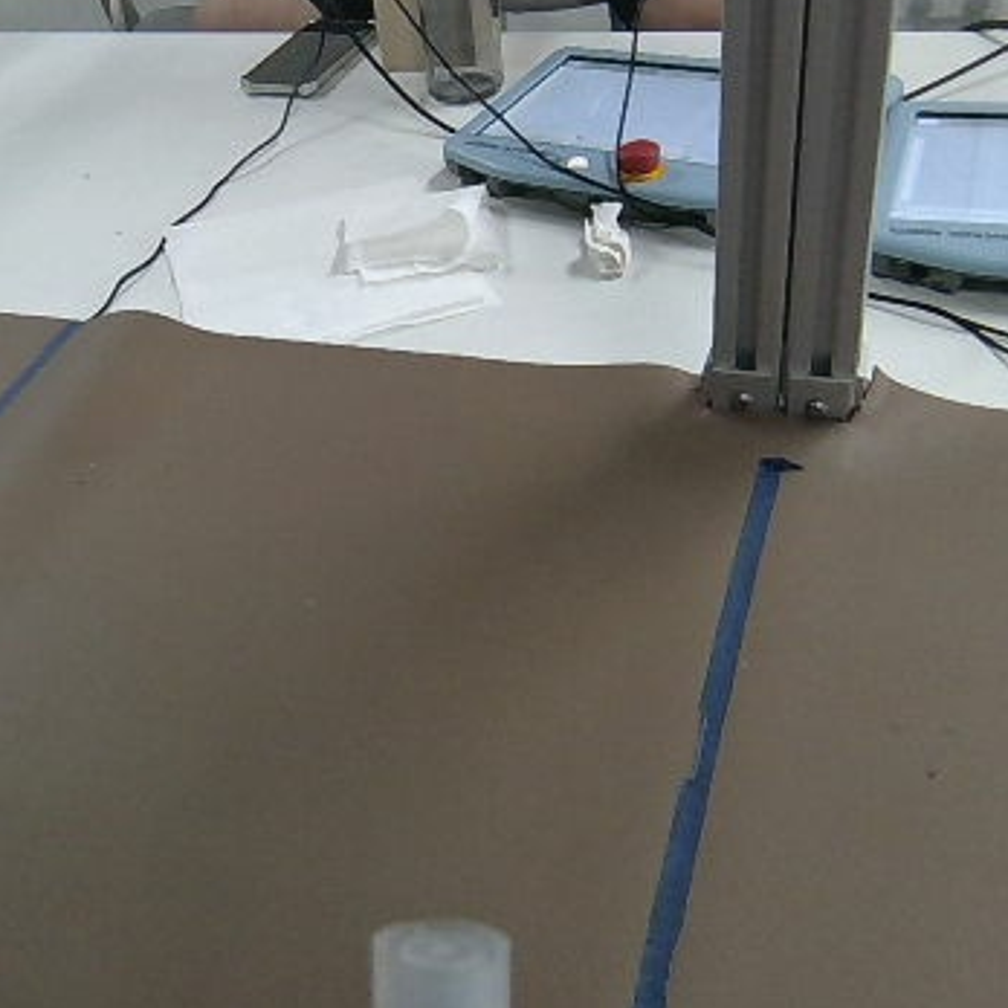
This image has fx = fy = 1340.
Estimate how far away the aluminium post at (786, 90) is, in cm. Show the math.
True span: about 5.9 cm
Endpoints: (722, 88), (881, 95)
Apparent span = sqrt((881 - 722)^2 + (95 - 88)^2) = 159 px
Depth = focal length * true span / apparent span = 1340 * 5.9 / 159 = 49.7 cm
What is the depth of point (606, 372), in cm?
66.7
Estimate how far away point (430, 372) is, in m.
0.693
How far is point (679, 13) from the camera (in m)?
1.290
